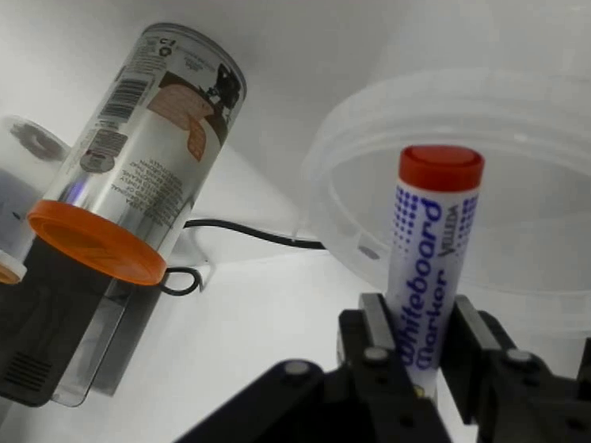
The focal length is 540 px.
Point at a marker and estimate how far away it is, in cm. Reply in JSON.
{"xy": [441, 168], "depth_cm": 12.9}
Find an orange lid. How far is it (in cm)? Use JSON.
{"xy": [81, 234], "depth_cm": 27.9}
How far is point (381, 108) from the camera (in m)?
0.116
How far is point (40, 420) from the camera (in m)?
0.943
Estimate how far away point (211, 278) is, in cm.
69.4
